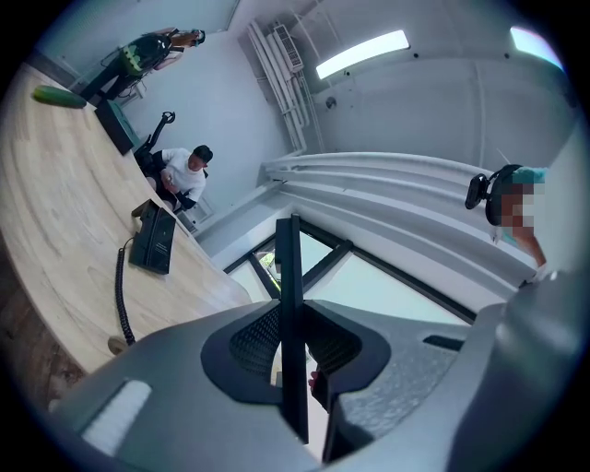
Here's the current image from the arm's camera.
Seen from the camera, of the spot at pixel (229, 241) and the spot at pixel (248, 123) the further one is the spot at pixel (248, 123).
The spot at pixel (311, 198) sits 1.86 m from the camera.
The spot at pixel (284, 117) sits 2.17 m from the camera.
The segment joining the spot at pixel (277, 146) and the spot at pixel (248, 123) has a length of 0.71 m.
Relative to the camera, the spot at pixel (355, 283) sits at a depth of 1.14 m.
